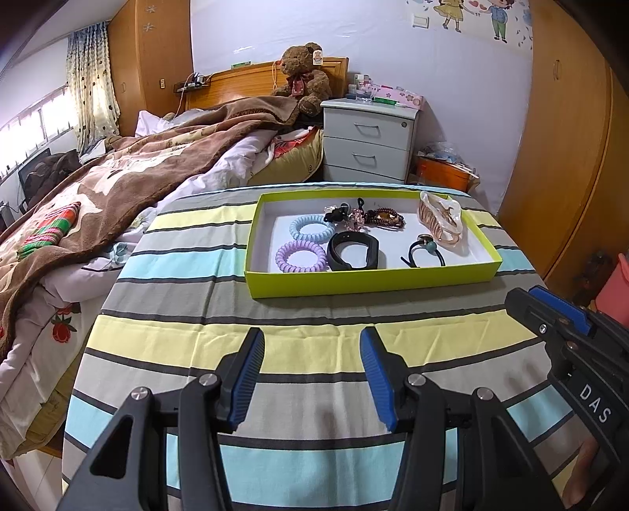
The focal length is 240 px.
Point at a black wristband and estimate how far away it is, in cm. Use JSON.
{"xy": [350, 235], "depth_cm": 27.0}
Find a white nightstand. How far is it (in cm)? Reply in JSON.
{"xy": [368, 139], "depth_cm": 88.8}
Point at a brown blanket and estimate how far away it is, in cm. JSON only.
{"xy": [123, 181], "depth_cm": 55.7}
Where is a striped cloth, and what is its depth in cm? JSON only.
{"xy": [311, 444], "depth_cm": 13.3}
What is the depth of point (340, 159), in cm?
100.9
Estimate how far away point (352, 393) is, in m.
0.160
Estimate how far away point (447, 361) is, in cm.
17.2
